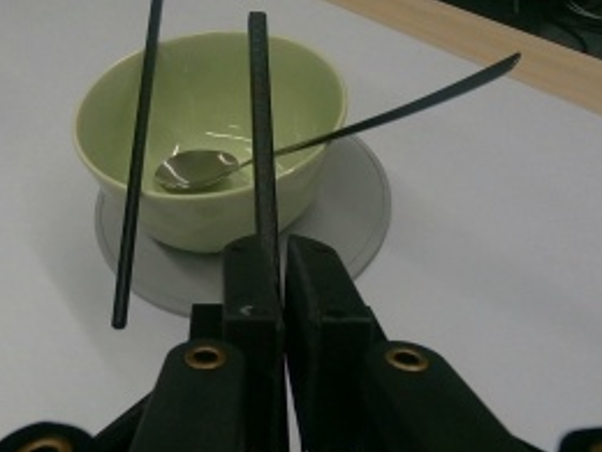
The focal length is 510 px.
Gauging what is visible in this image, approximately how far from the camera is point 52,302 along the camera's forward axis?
0.758 ft

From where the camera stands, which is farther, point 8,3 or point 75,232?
point 8,3

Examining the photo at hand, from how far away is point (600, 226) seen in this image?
274 mm

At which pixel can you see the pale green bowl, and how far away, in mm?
(211, 135), 282 mm

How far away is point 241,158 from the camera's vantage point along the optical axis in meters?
0.275

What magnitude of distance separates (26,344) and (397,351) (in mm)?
204

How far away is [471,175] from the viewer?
29.7cm

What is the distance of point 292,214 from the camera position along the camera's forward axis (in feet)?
0.749

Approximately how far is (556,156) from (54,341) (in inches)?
11.26

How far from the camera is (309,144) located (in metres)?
0.209

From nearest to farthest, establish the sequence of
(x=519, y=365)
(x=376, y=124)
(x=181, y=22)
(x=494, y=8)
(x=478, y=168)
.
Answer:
1. (x=376, y=124)
2. (x=519, y=365)
3. (x=478, y=168)
4. (x=181, y=22)
5. (x=494, y=8)

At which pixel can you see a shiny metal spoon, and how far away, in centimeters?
[197,170], 26.4 centimeters

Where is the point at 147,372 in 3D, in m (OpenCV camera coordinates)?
(-0.067, 0.064, 0.211)

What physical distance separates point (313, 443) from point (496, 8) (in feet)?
6.130

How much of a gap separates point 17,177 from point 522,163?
0.296 metres

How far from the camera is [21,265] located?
0.245 meters

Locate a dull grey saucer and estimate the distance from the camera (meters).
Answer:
(360,209), 0.270 meters

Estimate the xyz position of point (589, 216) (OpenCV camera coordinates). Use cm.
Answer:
(14.3, -0.4, 27.8)

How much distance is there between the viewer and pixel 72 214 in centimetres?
26.9
